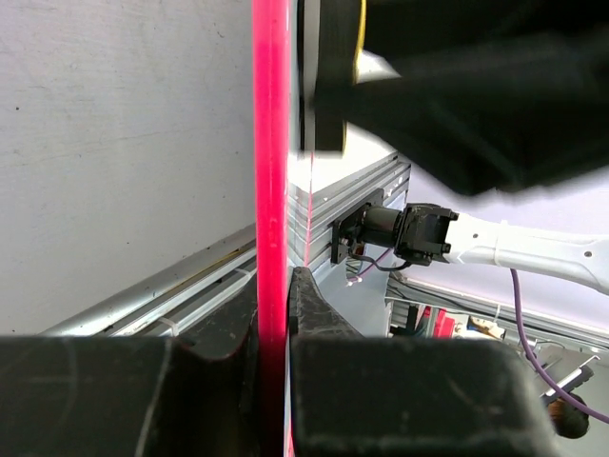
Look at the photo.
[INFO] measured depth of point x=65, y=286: 8 in
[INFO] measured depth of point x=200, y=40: 10 in
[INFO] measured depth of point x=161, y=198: 10 in
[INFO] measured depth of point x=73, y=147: 8 in
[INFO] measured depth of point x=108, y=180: 8 in
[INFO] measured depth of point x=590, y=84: 4 in
